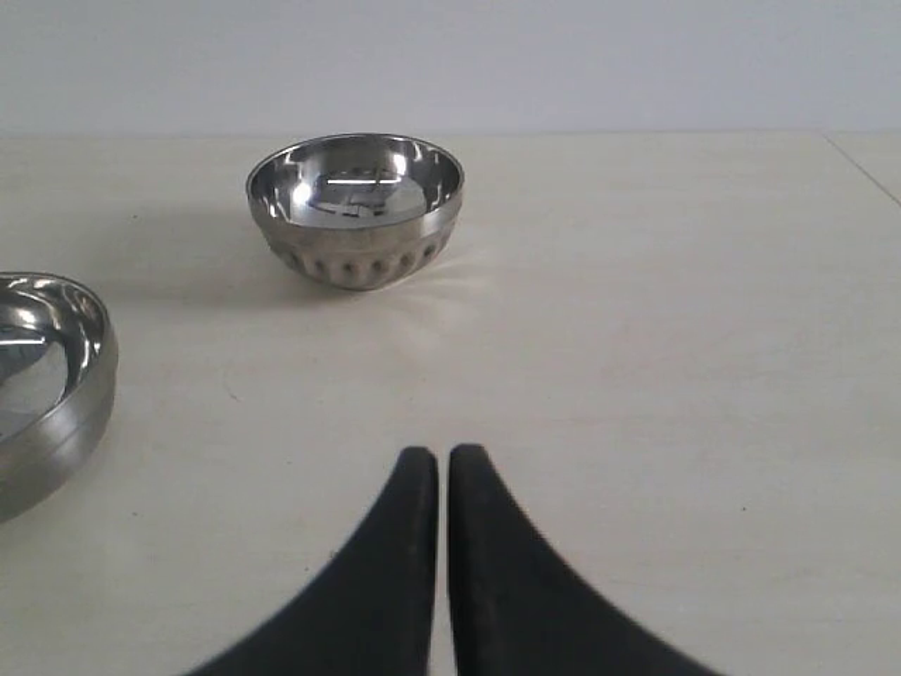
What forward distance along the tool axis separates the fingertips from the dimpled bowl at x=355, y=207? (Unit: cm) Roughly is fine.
36 centimeters
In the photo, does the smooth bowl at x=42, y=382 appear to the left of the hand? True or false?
True
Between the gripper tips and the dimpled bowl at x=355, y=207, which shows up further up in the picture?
The dimpled bowl at x=355, y=207
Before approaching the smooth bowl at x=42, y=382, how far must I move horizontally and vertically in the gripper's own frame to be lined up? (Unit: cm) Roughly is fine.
21 centimeters to the left; 9 centimeters down
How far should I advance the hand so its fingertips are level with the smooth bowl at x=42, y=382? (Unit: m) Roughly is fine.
0.23 meters
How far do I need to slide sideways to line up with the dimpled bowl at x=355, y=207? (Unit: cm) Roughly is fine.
6 centimeters to the left
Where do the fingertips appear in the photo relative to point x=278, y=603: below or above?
Above
